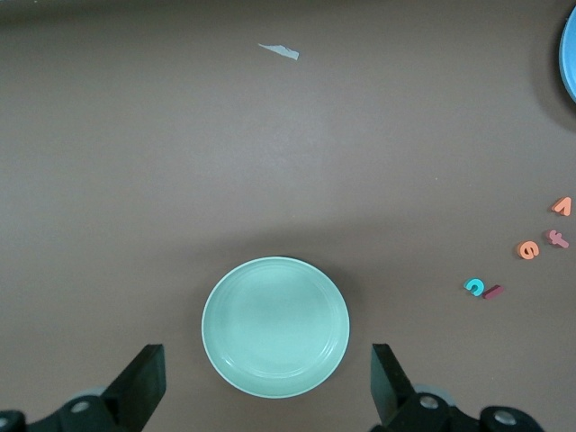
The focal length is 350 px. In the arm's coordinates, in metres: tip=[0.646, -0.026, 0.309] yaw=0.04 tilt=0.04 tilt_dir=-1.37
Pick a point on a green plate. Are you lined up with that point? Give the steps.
Green plate: pixel (275, 327)
Spot straight below the gripper: (282, 236)
Offset right in the picture: about -0.011 m
Offset up in the picture: about -0.127 m
Picture right, in the arm's axes = (cos(yaw), sin(yaw)) = (cos(0.04), sin(0.04)) = (0.999, 0.040)
Picture up, in the arm's axes = (-sin(yaw), cos(yaw)) = (-0.040, 0.999)
Move = offset right * picture right + offset up * picture up = -0.011 * (0.999, 0.040) + (-0.127) * (-0.040, 0.999) = (-0.006, -0.127) m
Target = tip + move = (0.646, -0.026) + (-0.006, -0.127) = (0.640, -0.153) m
Distance to move = sqrt((-0.006)^2 + (-0.127)^2) = 0.127 m
Lined up (within 0.02 m)? 0.127 >= 0.02, so no
